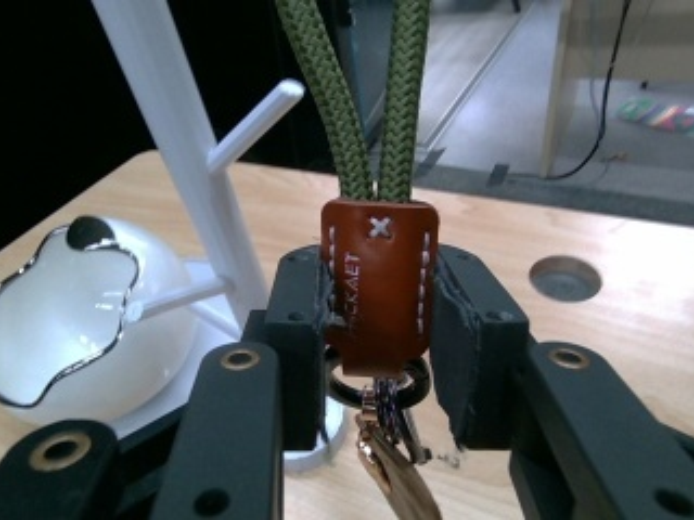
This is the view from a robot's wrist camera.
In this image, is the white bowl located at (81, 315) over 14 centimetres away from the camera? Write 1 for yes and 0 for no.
1
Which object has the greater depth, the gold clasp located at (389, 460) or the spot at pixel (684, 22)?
The spot at pixel (684, 22)
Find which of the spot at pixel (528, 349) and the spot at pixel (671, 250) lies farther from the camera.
The spot at pixel (671, 250)
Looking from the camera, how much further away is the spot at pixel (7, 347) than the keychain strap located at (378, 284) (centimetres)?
21.3 centimetres
